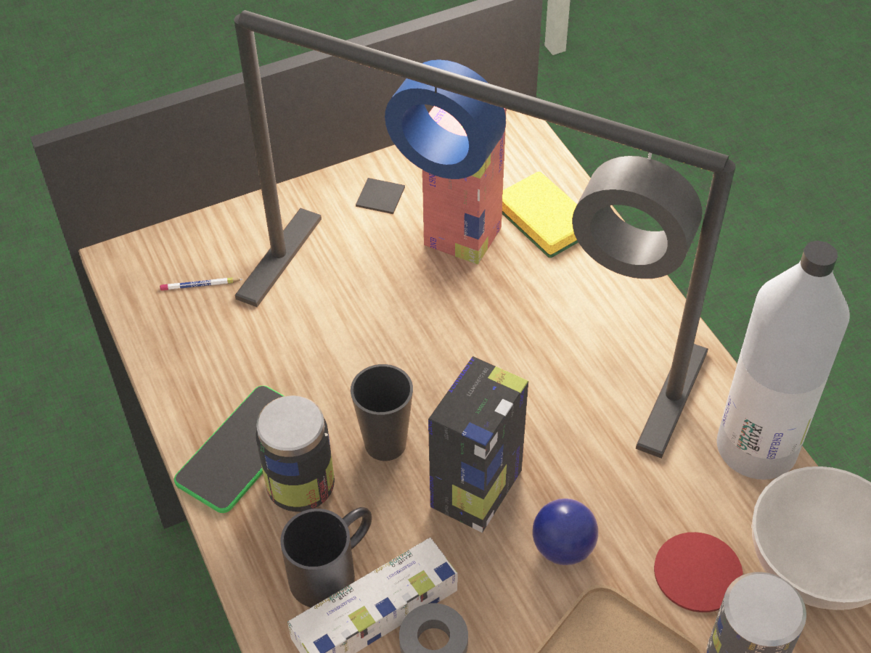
Prompt: Looking at this photo, what's the depth of the box at 375,602?
(1) 0.75 m (2) 1.25 m (3) 0.45 m (4) 0.27 m
Response: (2) 1.25 m

Prompt: What's the depth of the spot at 292,414 in this frame?
(1) 1.29 m (2) 1.90 m (3) 2.79 m
Response: (1) 1.29 m

Prompt: farther from camera: the sponge at 541,213 or the mug at 321,548?
(1) the mug (2) the sponge
Response: (2) the sponge

Prompt: Give me the depth of the phone at 228,457.
(1) 0.39 m (2) 0.91 m (3) 1.39 m (4) 0.60 m
Response: (3) 1.39 m

Prompt: What's the z-distance of the spot at 310,606 from the camera?
(1) 2.43 m (2) 1.29 m
Response: (2) 1.29 m

Prompt: Guess how far the spot at 511,381 is from the lens.
(1) 2.69 m (2) 1.26 m
Response: (2) 1.26 m

